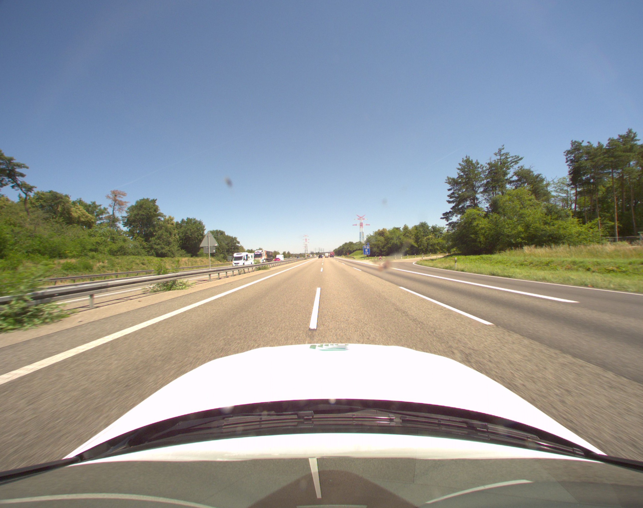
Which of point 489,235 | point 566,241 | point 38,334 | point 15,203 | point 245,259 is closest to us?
point 38,334

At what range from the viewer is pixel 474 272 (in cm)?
1822

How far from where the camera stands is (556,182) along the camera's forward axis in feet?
178

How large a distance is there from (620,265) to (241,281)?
75.0 feet

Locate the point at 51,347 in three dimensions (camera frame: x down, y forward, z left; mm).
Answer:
(1594, 4108, 4682)

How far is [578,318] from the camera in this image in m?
5.37

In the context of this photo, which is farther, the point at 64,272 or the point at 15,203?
the point at 15,203

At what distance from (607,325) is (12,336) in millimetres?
11944

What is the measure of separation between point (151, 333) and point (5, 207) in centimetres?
10048

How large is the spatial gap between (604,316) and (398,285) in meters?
6.77

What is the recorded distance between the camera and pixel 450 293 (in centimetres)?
904

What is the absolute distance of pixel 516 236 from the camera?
3463 cm

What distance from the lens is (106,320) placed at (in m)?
5.86

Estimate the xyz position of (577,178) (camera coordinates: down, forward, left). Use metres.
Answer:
(-12.27, 40.37, -42.17)

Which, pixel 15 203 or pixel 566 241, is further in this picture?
pixel 15 203

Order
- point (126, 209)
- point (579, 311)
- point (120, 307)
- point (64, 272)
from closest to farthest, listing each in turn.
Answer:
point (579, 311), point (120, 307), point (64, 272), point (126, 209)

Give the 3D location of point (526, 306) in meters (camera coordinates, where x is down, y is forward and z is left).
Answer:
(1.48, 6.67, -5.55)

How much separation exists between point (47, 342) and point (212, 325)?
106 inches

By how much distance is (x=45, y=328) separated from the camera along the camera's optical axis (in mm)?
5265

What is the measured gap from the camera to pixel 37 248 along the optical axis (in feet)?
113

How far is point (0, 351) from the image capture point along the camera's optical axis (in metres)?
3.97

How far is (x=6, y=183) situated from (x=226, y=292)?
6636 cm

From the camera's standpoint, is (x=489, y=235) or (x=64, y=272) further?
(x=489, y=235)
